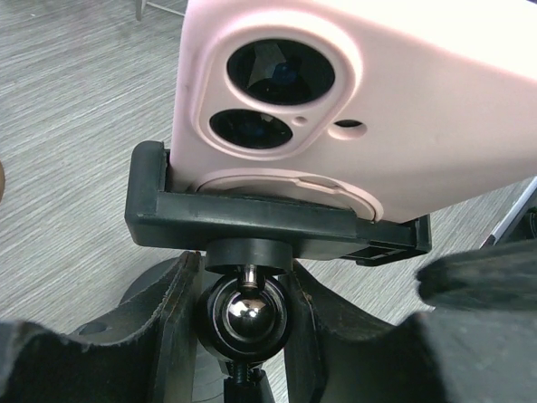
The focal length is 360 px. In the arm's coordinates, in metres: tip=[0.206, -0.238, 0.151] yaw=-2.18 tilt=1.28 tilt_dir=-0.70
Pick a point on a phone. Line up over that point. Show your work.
Phone: pixel (383, 109)
Spot straight below the gripper: (240, 262)
Gap right in the image: about -0.006 m (as if seen from straight overhead; perspective puts the point's pixel right of the landing spot)
Gap up in the image: about 0.000 m
Image right, in the arm's axes = (cos(yaw), sin(yaw)) = (cos(-2.18), sin(-2.18)) = (-0.572, -0.820)
Image up, in the arm's axes = (-sin(yaw), cos(yaw)) = (0.820, -0.572)
Move = gap right * image right + gap up * image up = -0.006 * (-0.572, -0.820) + 0.000 * (0.820, -0.572) = (0.003, 0.005) m
Target = tip + move = (0.206, -0.238) + (0.003, 0.005) = (0.209, -0.233) m
Distance to move = sqrt(0.003^2 + 0.005^2) = 0.006 m
Lined up before moving (within 0.02 m)? 0.006 < 0.02, so yes
